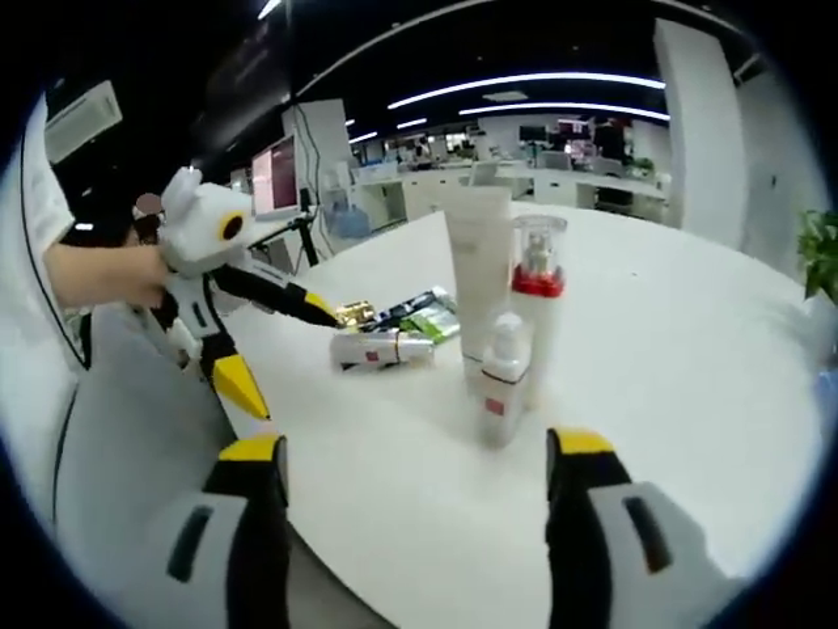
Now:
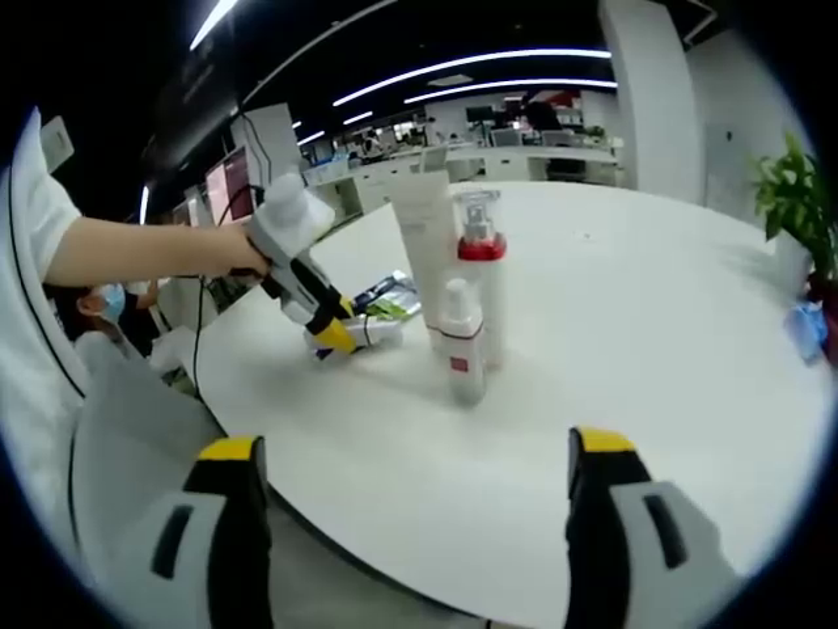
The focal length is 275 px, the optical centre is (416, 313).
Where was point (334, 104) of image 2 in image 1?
[389, 106]
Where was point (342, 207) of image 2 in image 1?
[386, 210]
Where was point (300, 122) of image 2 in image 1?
[353, 120]
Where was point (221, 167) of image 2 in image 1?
[269, 153]
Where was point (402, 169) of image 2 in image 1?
[451, 180]
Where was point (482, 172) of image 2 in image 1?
[530, 192]
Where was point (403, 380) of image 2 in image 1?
[430, 407]
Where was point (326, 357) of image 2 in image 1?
[350, 369]
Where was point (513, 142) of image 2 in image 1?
[563, 165]
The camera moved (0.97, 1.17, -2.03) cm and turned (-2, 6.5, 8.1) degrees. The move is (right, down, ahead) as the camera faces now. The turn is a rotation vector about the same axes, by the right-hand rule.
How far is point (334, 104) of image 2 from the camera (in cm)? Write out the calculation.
Match in image 1: (389, 106)
Lens distortion: too large to triangulate
Estimated depth ≈ 399.7 cm
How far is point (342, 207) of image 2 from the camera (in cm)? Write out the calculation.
Match in image 1: (386, 210)
Lens distortion: too large to triangulate
Estimated depth ≈ 371.4 cm
